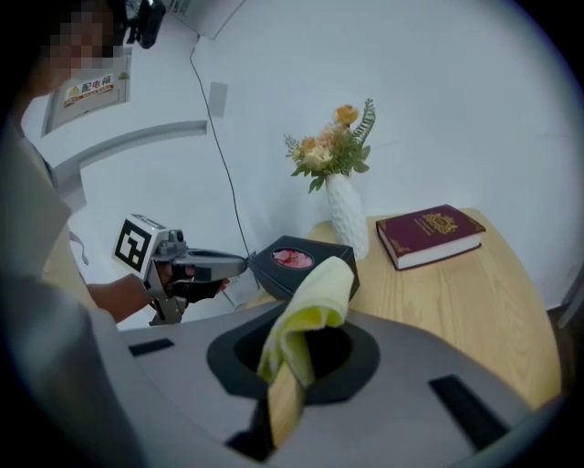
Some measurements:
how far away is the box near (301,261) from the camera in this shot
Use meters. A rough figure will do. 0.24
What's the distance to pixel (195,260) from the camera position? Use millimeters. 163
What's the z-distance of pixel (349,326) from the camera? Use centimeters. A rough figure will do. 7
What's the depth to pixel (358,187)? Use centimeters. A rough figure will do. 45
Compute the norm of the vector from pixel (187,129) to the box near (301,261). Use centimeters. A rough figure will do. 88
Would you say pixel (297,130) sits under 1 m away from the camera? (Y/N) Y.
